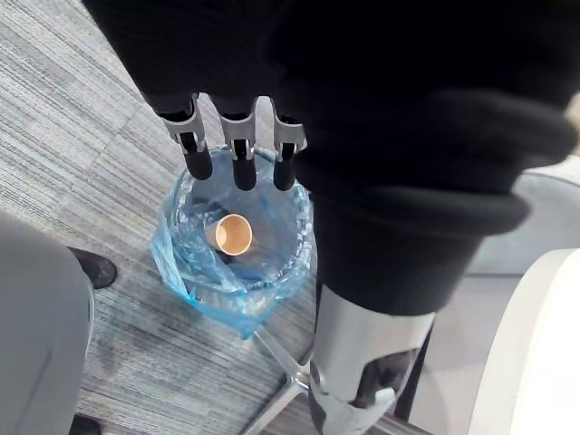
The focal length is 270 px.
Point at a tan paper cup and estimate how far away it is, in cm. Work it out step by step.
Location: (228, 235)
Edge pixels: (221, 219), (240, 254)
Apparent span = √((240 − 221)² + (254 − 219)²) = 40 px
True span ≈ 8.0 cm
Distance = focal length × true span ÷ apparent span = 270 × 8.0 ÷ 40 = 54.0 cm
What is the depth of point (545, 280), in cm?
21.2
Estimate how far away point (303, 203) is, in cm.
48.3
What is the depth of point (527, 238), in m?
0.580
